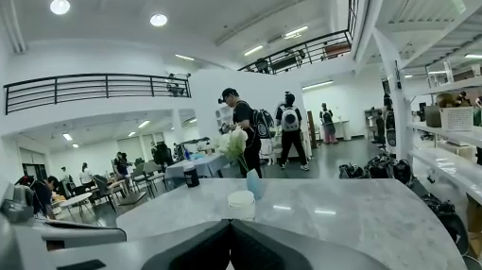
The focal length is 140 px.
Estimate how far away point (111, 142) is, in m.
4.084
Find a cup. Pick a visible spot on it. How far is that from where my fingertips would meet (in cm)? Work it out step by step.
Where the fingertips would meet: pixel (222, 218), depth ≈ 10.7 cm
Cup: pixel (240, 204), depth ≈ 36.6 cm
Forward = object depth − fingertip depth = 36.6 − 10.7 = 25.9 cm
Right of the fingertips ≈ 3.1 cm
Down from the fingertips ≈ 8.9 cm
Total distance = √(forward² + right² + down²) = √(25.9² + 3.1² + 8.9²) = 27.6 cm
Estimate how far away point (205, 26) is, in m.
4.570
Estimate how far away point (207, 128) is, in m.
4.815
